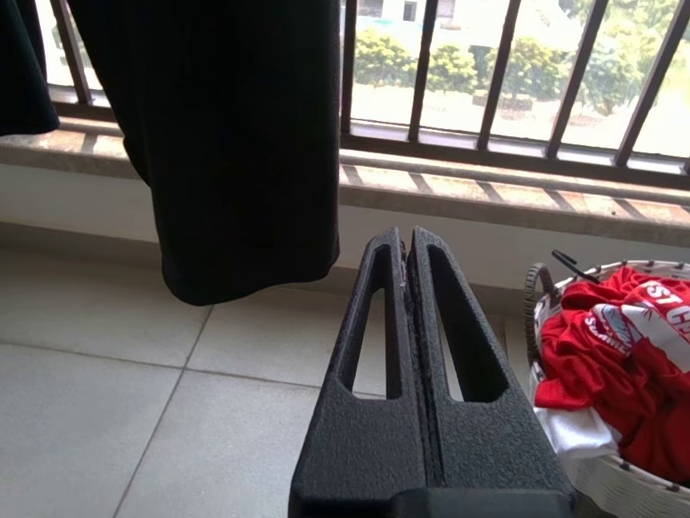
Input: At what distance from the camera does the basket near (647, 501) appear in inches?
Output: 20.0 inches.
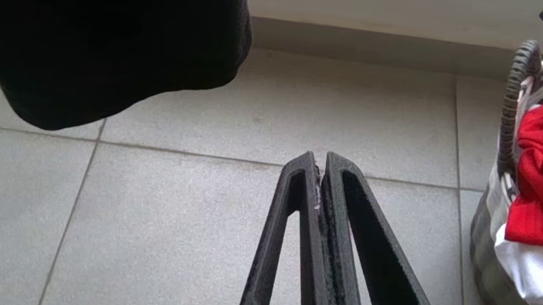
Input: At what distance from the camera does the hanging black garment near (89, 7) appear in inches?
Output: 8.9 inches.
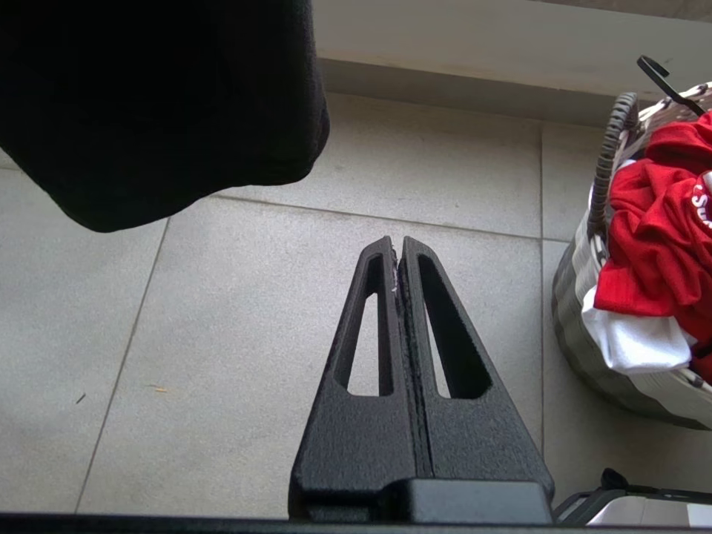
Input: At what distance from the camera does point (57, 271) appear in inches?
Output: 28.6 inches.
